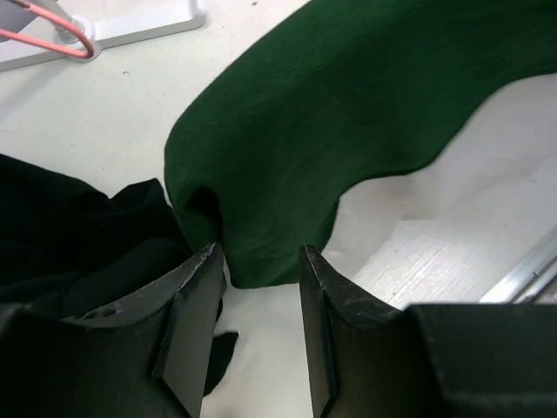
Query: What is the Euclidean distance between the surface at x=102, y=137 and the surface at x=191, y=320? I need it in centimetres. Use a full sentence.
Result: A straight line from the surface at x=102, y=137 to the surface at x=191, y=320 would be 44.7 cm long.
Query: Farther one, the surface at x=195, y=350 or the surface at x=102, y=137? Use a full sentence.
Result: Comparing the surface at x=195, y=350 with the surface at x=102, y=137, the object at greater depth is the surface at x=102, y=137.
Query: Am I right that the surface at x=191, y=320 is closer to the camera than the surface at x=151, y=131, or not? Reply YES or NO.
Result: YES
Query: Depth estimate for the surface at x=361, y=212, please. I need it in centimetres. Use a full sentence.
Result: The distance from the camera to the surface at x=361, y=212 is 42.1 cm.
